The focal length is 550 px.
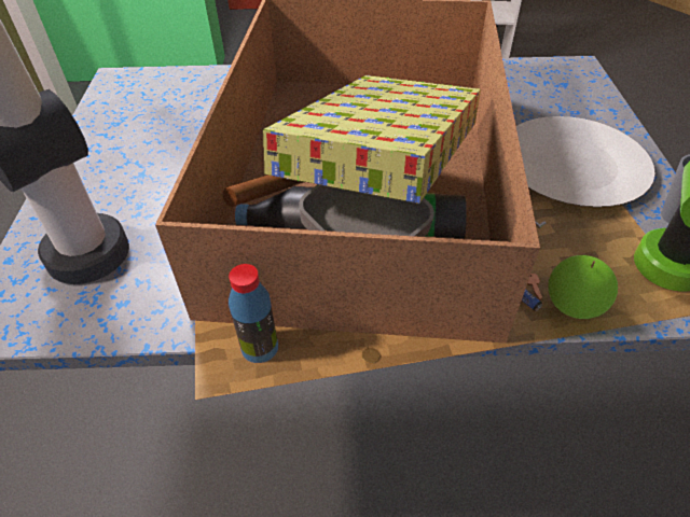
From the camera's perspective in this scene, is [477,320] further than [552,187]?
No

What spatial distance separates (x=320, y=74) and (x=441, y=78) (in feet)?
0.78

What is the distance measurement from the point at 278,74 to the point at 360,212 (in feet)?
1.70

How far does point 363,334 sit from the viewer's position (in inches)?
27.14

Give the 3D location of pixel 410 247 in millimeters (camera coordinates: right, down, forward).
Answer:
(68, -12, 570)

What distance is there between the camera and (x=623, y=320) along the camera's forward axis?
699mm

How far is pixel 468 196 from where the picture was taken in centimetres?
86.0

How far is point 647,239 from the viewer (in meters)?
0.75

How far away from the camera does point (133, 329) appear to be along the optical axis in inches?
27.56

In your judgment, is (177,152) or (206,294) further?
(177,152)

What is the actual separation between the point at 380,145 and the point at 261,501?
1.08 metres

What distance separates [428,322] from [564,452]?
986 mm

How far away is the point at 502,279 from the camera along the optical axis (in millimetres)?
593

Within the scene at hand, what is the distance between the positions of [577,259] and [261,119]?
59.8cm

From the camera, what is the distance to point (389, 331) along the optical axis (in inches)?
26.88

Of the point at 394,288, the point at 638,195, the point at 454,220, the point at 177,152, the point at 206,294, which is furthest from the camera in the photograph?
the point at 177,152

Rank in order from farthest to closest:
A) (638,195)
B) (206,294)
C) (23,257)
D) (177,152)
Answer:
1. (177,152)
2. (638,195)
3. (23,257)
4. (206,294)

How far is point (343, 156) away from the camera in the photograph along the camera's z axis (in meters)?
0.59

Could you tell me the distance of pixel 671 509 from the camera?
132.2cm

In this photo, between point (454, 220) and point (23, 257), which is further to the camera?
point (23, 257)

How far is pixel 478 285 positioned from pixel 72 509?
48.77 inches

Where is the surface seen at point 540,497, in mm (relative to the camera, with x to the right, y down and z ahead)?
(479, 585, 1346)

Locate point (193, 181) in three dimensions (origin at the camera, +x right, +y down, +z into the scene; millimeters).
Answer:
(-186, -94, 674)
